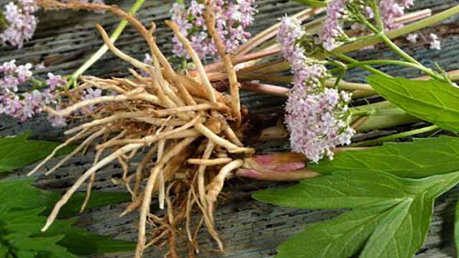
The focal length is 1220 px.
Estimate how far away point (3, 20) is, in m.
0.723
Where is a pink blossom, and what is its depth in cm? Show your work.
Pixel: (311, 100)
Edges: (287, 17), (328, 157)
Span in the image = √((328 - 287)² + (157 - 17)²) = 146 px
Real span ≈ 7.0 cm
Depth = focal length × real span / span in the image = 1220 × 7.0 / 146 = 58.5 cm
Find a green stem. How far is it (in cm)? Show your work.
Pixel: (398, 63)
Edges: (348, 65), (443, 77)
Span in the image = √((443 - 348)² + (77 - 65)²) = 96 px
Real span ≈ 4.6 cm
Depth = focal length × real span / span in the image = 1220 × 4.6 / 96 = 58.5 cm
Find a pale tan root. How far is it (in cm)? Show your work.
Pixel: (102, 100)
Edges: (43, 109), (155, 96)
Span in the image = √((155 - 43)² + (109 - 96)²) = 113 px
Real span ≈ 5.6 cm
Depth = focal length × real span / span in the image = 1220 × 5.6 / 113 = 60.5 cm
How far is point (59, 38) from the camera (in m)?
0.734
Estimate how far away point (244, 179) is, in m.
0.638
